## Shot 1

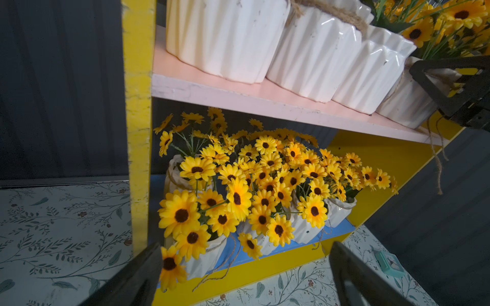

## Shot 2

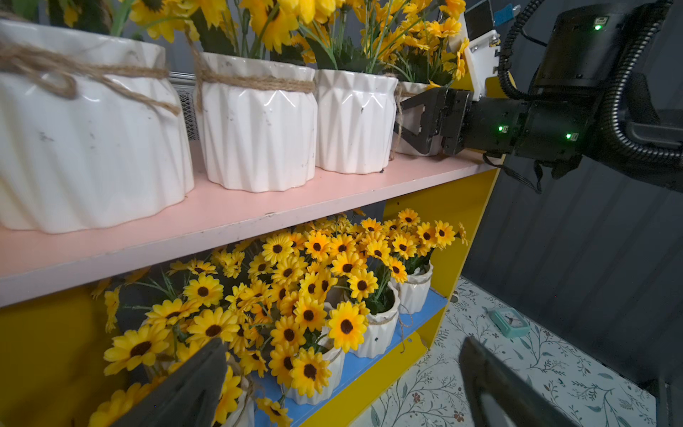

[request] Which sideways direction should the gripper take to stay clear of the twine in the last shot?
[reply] right
